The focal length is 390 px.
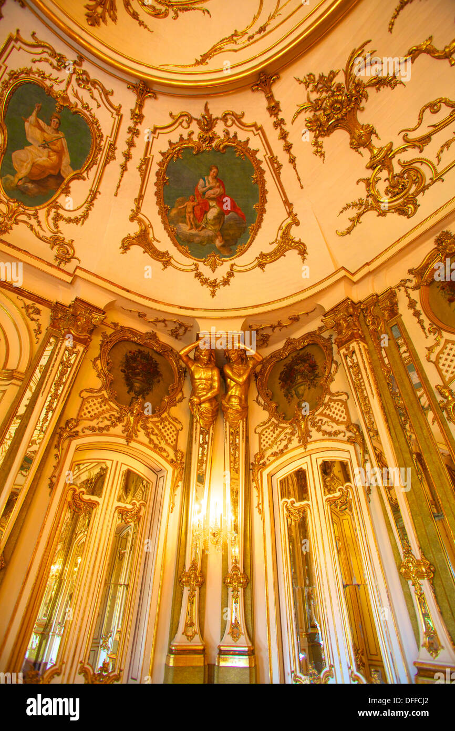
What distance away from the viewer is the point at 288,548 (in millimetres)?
6117

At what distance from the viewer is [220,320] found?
7.92 metres

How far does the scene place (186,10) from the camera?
673 centimetres

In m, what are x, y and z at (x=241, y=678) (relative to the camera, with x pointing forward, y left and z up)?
(5.20, -0.18, -4.12)

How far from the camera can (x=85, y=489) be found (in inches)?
239

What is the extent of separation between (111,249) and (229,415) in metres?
3.86

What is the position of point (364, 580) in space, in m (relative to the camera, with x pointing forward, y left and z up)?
(5.04, -1.75, -2.74)

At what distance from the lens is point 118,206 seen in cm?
745

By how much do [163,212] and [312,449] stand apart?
5.29m

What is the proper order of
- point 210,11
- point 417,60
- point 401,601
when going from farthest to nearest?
1. point 210,11
2. point 417,60
3. point 401,601

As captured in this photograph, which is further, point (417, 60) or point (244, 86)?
point (244, 86)

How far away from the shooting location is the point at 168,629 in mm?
5691

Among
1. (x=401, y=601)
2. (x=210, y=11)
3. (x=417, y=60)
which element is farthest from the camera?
(x=210, y=11)

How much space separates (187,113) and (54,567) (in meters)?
7.78

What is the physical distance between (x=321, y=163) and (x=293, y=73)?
4.89ft

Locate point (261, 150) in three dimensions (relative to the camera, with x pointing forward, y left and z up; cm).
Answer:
(743, -65, 405)

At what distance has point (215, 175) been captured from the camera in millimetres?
7727

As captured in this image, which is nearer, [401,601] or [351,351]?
[401,601]

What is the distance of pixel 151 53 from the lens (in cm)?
684

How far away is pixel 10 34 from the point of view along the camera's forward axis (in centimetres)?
589

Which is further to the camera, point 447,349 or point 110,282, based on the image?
point 110,282

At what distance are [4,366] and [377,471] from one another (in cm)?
551

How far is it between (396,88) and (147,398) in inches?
253
